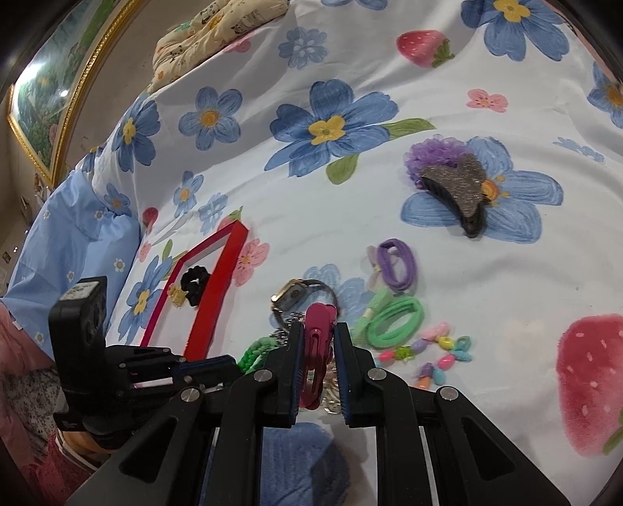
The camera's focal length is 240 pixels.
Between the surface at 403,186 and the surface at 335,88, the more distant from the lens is the surface at 335,88.
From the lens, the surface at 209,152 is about 52 centimeters away.
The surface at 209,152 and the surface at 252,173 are 16 centimeters apart.
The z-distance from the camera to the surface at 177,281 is 45 centimeters.
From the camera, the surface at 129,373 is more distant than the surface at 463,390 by 4 centimeters.
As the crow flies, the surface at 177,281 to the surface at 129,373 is 33 centimeters.
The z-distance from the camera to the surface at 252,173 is 48 centimeters.
